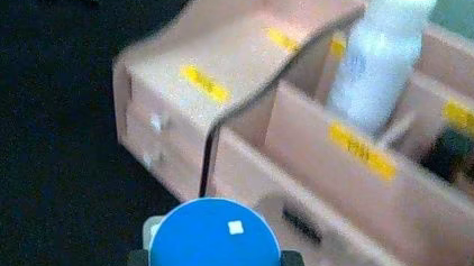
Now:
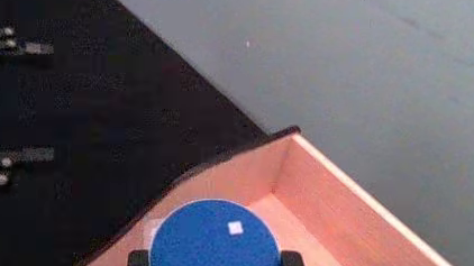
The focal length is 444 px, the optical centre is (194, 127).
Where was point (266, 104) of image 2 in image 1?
out of view
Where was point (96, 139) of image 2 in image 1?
[123, 19]
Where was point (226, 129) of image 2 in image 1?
hidden
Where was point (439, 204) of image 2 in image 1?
hidden
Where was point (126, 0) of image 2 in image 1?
out of view
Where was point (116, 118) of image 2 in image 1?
[134, 6]
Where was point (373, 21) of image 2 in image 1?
out of view
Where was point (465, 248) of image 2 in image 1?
hidden
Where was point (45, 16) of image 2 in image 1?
out of view
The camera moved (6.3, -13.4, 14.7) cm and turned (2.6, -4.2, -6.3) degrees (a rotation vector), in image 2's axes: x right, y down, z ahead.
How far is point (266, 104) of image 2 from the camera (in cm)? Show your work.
In image 1: out of view, so can't triangulate
Depth by eye: about 47.0 cm
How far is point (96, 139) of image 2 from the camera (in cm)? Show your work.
In image 1: (123, 19)
Lens distortion: small
Without the rotation = (123, 19) rotated by (-2.6, 4.2, 6.3) degrees = (167, 36)
Parallax in y = 36 - 139 = -103 px
Pixels from centre = 36 - 127 = -91 px
Depth = (focal length * move down - pixels from centre * move ahead) / parallax = (444 * (-13.4) - (-91) * 14.7) / (-103) = (-5949.6 - (-1337.7)) / (-103) = -4611.9 / (-103) = 44.8 cm
